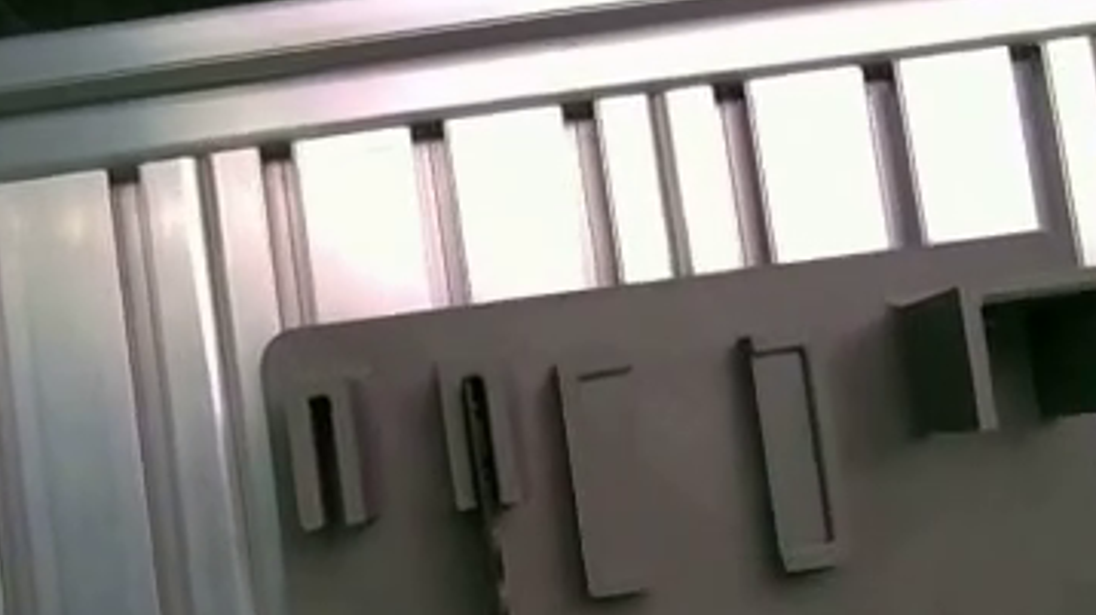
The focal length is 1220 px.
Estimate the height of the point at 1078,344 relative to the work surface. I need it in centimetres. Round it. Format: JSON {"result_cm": 3}
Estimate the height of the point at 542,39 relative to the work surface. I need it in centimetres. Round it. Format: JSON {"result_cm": 0}
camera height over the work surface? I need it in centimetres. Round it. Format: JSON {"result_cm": 31}
